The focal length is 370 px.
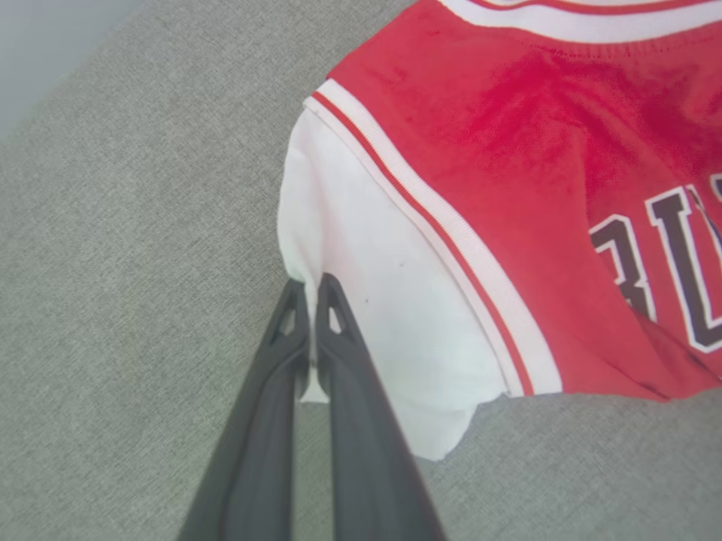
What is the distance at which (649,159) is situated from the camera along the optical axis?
155 mm

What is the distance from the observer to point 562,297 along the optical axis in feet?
0.495

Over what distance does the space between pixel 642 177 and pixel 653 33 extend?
63 mm

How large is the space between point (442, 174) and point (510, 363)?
8.2cm

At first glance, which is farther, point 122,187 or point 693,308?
point 122,187

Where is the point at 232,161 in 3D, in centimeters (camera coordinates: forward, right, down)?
(17.9, -6.5, -5.5)

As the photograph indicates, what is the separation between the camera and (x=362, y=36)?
0.189 m

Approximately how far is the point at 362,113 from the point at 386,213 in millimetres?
45

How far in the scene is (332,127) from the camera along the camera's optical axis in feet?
0.501

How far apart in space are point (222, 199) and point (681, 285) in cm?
19.9

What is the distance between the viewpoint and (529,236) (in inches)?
5.99

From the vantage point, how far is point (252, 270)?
169mm

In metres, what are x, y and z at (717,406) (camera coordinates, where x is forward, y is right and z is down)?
(0.169, 0.158, 0.061)

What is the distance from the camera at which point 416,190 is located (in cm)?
15.4

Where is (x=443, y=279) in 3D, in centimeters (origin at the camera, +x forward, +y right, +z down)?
(15.3, 3.3, 0.3)

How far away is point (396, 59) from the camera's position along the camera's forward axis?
16.1 centimetres

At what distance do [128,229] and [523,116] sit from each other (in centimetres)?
19.2

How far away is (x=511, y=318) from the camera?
152 millimetres

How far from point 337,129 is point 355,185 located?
0.99 inches
